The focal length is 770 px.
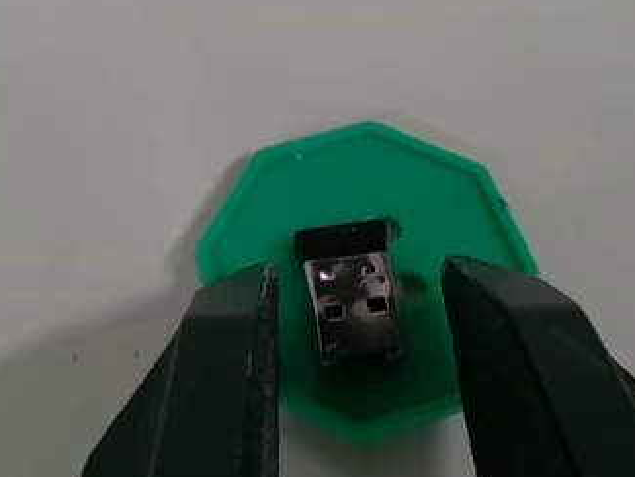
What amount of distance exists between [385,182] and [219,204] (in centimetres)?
2.6

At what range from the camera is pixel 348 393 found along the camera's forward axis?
0.104 meters

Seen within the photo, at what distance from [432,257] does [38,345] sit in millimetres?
59

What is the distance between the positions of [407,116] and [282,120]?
0.021 metres

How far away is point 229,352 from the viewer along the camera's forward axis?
0.240 ft

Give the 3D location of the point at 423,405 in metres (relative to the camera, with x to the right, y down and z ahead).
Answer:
(0.014, 0.022, 0.103)

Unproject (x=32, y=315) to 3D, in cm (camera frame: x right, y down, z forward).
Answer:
(-4.3, 1.2, 11.4)

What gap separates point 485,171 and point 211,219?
4.3 centimetres

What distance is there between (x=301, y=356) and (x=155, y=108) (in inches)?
2.08

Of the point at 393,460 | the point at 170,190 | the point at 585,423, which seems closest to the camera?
the point at 585,423

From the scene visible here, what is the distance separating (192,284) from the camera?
115 mm

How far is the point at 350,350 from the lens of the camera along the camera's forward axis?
0.103 m

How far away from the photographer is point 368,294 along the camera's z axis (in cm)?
10.7

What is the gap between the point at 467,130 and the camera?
0.128 m

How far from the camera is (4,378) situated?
0.360ft

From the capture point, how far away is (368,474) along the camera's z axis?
0.330ft

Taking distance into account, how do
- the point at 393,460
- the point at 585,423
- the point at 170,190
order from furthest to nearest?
the point at 170,190 → the point at 393,460 → the point at 585,423

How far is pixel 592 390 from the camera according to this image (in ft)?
0.225

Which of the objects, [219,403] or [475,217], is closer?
[219,403]

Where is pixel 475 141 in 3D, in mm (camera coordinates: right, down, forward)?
(26, -16, 127)

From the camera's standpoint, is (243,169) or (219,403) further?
(243,169)

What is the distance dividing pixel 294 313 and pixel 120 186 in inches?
1.48

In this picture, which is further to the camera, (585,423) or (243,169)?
(243,169)
